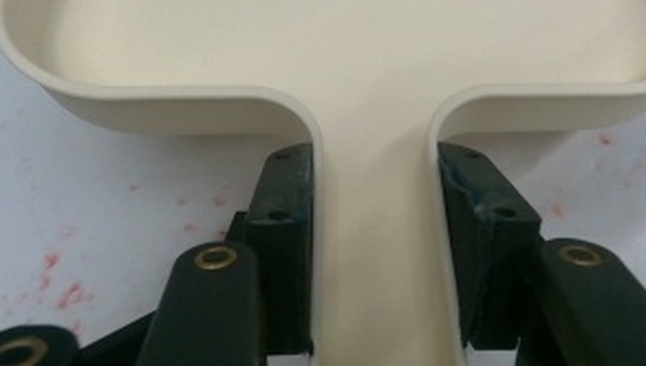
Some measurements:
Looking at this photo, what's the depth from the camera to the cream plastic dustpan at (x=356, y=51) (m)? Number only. 0.123
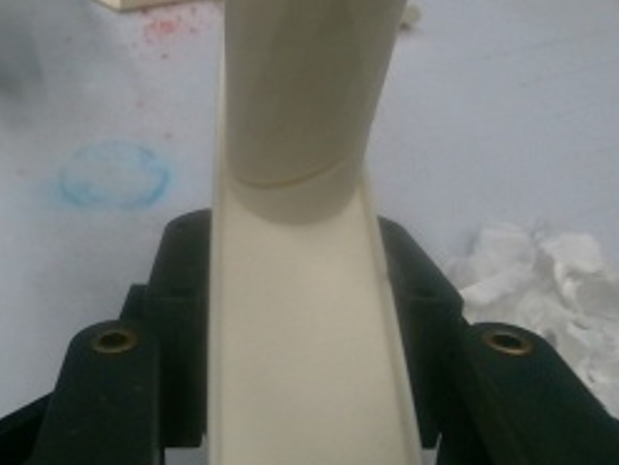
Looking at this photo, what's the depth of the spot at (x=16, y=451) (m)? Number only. 0.063
